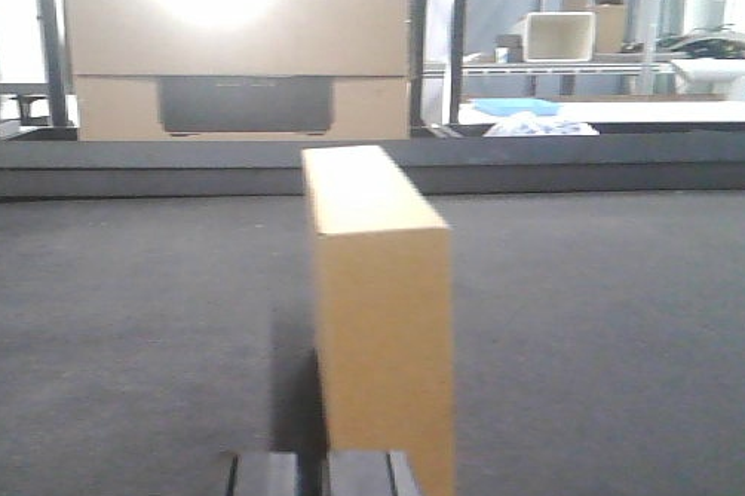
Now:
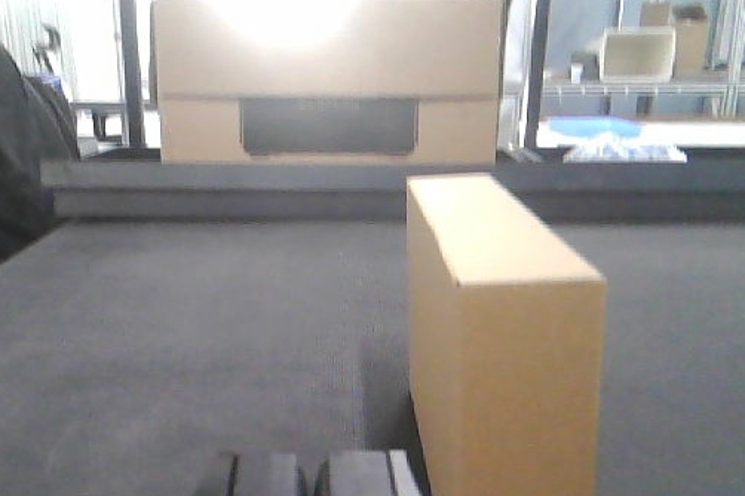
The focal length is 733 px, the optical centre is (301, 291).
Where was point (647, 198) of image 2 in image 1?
[550, 170]
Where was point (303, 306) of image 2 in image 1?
[219, 276]
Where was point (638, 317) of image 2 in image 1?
[532, 277]
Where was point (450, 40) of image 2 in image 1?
[362, 19]
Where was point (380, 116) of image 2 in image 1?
[297, 93]
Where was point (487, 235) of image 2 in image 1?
[362, 189]
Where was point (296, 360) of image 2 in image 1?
[209, 324]
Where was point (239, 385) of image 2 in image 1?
[152, 349]
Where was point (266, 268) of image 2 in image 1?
[185, 241]
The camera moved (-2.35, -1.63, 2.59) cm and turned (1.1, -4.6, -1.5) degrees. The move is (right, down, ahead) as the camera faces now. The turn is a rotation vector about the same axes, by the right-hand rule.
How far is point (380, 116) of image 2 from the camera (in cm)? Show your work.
Same point in image 1: (297, 93)
Lens distortion: small
Corrected for the turn = (297, 93) rotated by (-1.1, 4.6, 1.5) degrees = (361, 108)
Parallax in x = 361 - 380 = -19 px
Pixels from centre = 361 - 301 = 60 px
Depth = (focal length * move right - pixels from centre * move ahead) / parallax = (733 * (-2.35) - 60 * 2.59) / (-19) = (-1722.55 - 155.4) / (-19) = -1877.95 / (-19) = 98.8 cm
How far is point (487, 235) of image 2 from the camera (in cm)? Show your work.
Same point in image 1: (362, 189)
Lens distortion: small
Corrected for the turn = (362, 189) rotated by (-1.1, 4.6, 1.5) degrees = (424, 205)
Parallax in x = 424 - 487 = -63 px
Pixels from centre = 424 - 301 = 123 px
Depth = (focal length * move right - pixels from centre * move ahead) / parallax = (733 * (-2.35) - 123 * 2.59) / (-63) = (-1722.55 - 318.57) / (-63) = -2041.12 / (-63) = 32.4 cm
